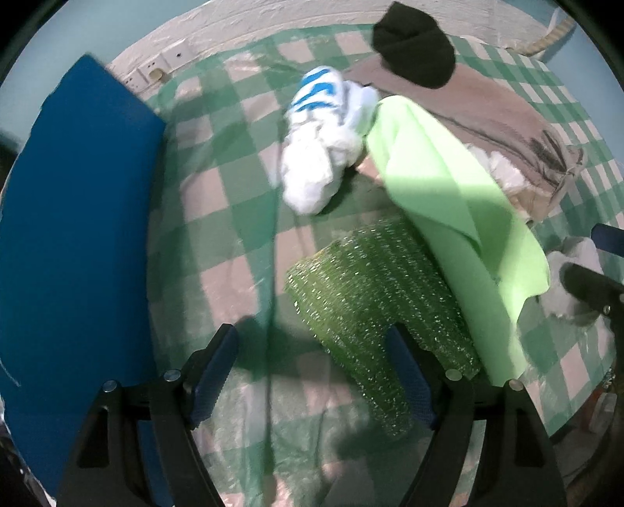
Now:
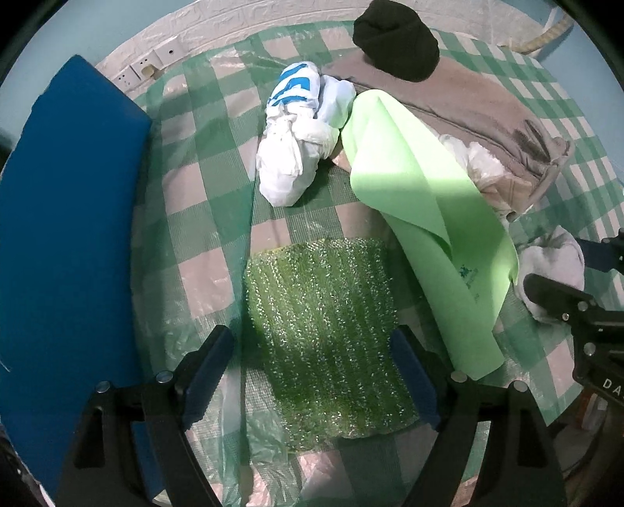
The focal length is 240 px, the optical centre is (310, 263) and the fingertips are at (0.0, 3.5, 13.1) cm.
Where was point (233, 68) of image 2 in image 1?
[248, 72]
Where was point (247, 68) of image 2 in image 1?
[263, 72]
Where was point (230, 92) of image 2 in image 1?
[247, 96]
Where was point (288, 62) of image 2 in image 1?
[305, 66]
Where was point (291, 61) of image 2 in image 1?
[309, 65]
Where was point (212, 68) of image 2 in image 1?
[226, 71]
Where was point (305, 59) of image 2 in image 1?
[324, 64]
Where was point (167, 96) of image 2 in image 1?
[180, 99]
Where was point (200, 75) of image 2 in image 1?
[214, 78]
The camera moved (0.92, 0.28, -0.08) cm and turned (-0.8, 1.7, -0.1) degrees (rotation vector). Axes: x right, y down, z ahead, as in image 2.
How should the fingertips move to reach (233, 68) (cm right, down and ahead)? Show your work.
Match in image 1: (248, 72)
Lens distortion: too large to triangulate
Depth: about 14.2 cm
Right of the camera: about -6.5 cm
Down from the camera: about -16.1 cm
From the fingertips = (right, down, depth) - fingertips = (-6.5, -16.1, 14.2) - (0.0, 3.5, 13.1) = (-6.5, -19.6, 1.1) cm
Would the fingertips close on that exact spot? no
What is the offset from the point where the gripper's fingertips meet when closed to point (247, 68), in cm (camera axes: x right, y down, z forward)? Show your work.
Match in image 1: (263, 72)
Lens distortion: too large to triangulate
Depth: about 14.1 cm
Right of the camera: about -5.1 cm
Down from the camera: about -15.7 cm
From the fingertips = (right, down, depth) - fingertips = (-5.1, -15.7, 14.1) - (0.0, 3.5, 13.1) = (-5.1, -19.2, 1.0) cm
Would the fingertips close on that exact spot? no
